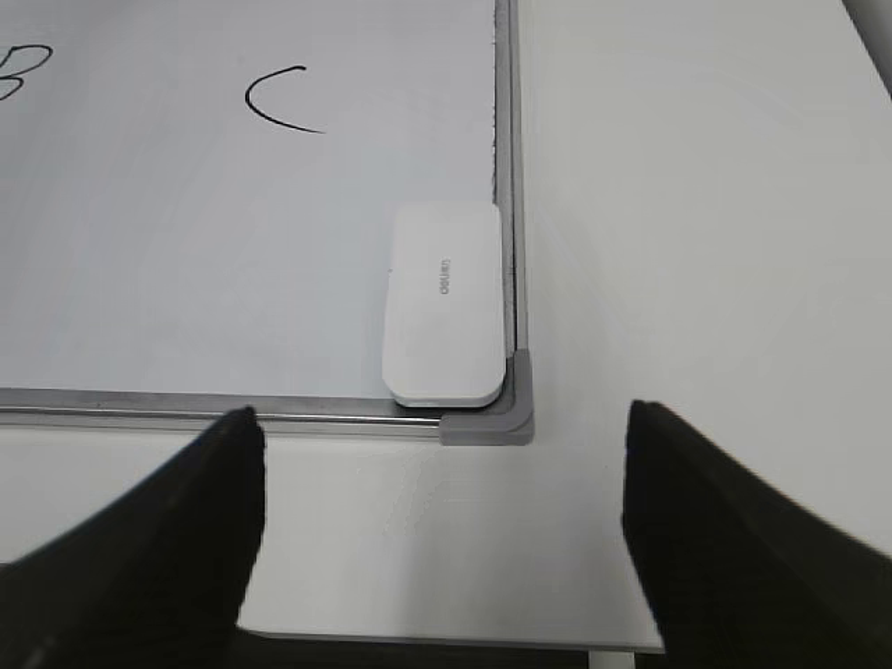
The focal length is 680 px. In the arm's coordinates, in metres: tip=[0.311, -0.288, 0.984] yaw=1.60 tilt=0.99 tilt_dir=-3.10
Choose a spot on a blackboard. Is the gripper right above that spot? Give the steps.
Blackboard: at (197, 279)
Spot straight below the gripper: (444, 625)
Offset right in the picture ≈ -0.142 m
Offset up in the picture ≈ 0.191 m
Picture right, in the arm's axes = (cos(yaw), sin(yaw)) = (cos(1.60), sin(1.60)) = (-0.029, 1.000)
Picture up, in the arm's axes = (-sin(yaw), cos(yaw)) = (-1.000, -0.029)
Move = offset right × picture right + offset up × picture up = -0.142 × (-0.029, 1.000) + 0.191 × (-1.000, -0.029) = (-0.187, -0.148) m
New position = tip + move = (0.311, -0.288) + (-0.187, -0.148) = (0.124, -0.436) m
Length of the move = √((-0.187)² + (-0.148)²) = 0.238 m
Lined up (within 0.02 m)? 0.238 ≥ 0.02, so no
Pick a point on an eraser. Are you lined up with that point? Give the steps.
Eraser: at (443, 305)
Spot straight below the gripper: (444, 625)
Offset right in the picture ≈ 0.002 m
Offset up in the picture ≈ 0.154 m
Picture right, in the arm's axes = (cos(yaw), sin(yaw)) = (cos(1.60), sin(1.60)) = (-0.029, 1.000)
Picture up, in the arm's axes = (-sin(yaw), cos(yaw)) = (-1.000, -0.029)
Move = offset right × picture right + offset up × picture up = 0.002 × (-0.029, 1.000) + 0.154 × (-1.000, -0.029) = (-0.154, -0.002) m
New position = tip + move = (0.311, -0.288) + (-0.154, -0.002) = (0.157, -0.290) m
Length of the move = √((-0.154)² + (-0.002)²) = 0.154 m
Lined up (within 0.02 m)? 0.154 ≥ 0.02, so no
